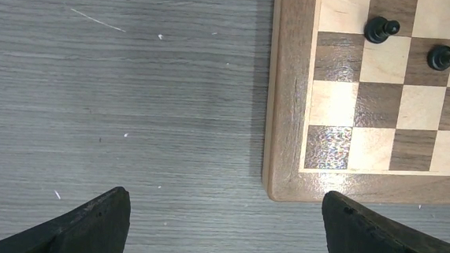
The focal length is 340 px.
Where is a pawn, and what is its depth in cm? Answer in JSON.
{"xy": [380, 29], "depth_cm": 20.4}
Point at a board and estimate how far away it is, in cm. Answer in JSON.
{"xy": [394, 132], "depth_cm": 23.2}
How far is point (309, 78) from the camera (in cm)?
21.8
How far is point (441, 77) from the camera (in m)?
0.22
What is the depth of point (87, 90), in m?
0.23
